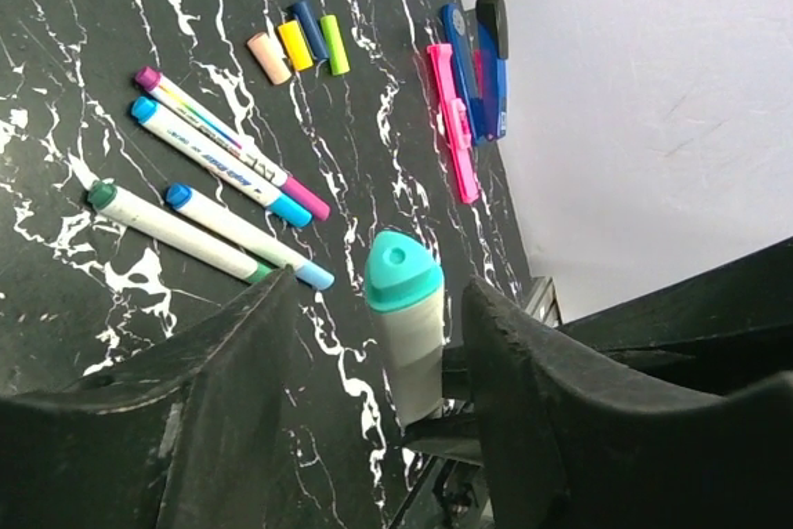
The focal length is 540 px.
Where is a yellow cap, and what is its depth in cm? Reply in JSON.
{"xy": [289, 32], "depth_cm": 34.5}
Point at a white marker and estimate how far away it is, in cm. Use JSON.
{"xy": [181, 198], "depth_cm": 26.1}
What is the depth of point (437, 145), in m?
0.520
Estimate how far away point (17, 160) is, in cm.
21.0
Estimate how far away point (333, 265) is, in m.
0.365
